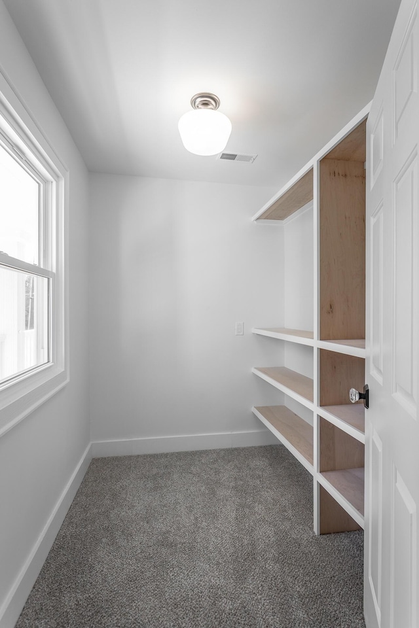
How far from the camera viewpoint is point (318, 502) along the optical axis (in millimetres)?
1758

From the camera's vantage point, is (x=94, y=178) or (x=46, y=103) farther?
(x=94, y=178)

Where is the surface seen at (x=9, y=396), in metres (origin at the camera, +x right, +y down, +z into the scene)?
(-0.83, 0.34, 1.35)

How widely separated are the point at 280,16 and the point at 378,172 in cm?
77

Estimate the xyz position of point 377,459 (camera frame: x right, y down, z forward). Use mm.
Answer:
(591, 513, 1141)

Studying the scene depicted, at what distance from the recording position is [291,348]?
9.71ft

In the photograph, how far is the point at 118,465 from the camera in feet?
8.52

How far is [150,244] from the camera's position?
112 inches

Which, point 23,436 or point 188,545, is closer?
point 23,436

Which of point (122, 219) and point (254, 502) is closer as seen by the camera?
point (254, 502)

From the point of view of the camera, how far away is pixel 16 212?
1.56 m

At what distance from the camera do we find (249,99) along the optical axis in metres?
1.80

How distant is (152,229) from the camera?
9.34 feet

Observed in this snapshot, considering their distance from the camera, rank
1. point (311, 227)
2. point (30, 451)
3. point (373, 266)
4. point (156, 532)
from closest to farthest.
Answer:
point (373, 266) → point (30, 451) → point (156, 532) → point (311, 227)

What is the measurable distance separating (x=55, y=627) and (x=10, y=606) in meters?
0.19

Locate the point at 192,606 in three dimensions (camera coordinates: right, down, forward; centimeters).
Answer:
(-7, 121, 133)

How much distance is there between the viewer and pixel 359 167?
175 centimetres

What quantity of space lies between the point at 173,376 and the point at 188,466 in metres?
0.74

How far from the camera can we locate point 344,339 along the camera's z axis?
5.66 ft

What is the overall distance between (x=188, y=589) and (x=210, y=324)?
6.24 ft

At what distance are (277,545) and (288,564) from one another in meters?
0.13

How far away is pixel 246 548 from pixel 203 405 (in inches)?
53.4

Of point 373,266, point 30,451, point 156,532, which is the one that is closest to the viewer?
point 373,266
